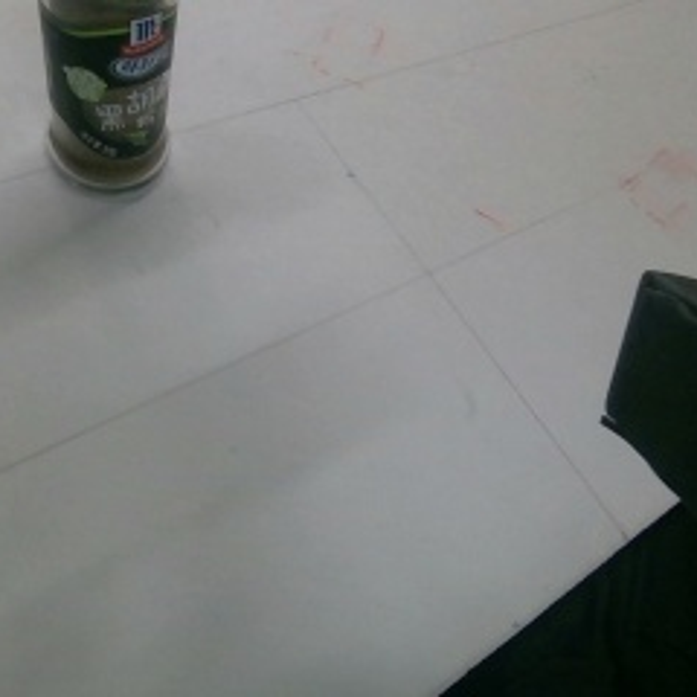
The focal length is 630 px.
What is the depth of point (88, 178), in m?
0.210
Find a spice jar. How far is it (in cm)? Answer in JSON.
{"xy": [106, 91], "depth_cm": 17.8}
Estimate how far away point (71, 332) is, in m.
0.192
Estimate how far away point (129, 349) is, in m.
0.193
